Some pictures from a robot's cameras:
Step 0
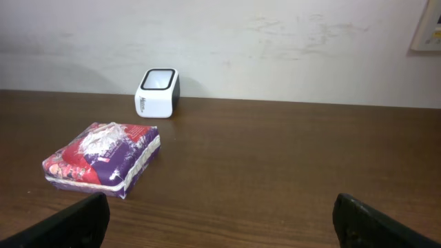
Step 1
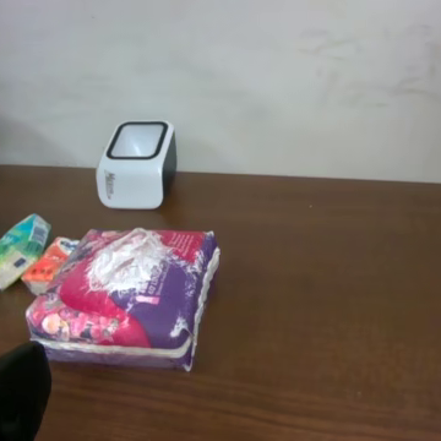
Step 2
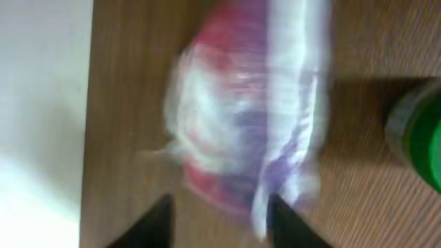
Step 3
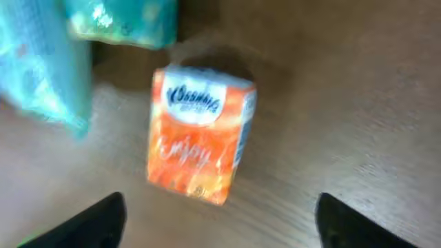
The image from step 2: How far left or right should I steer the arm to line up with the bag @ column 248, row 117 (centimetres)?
right 2.9
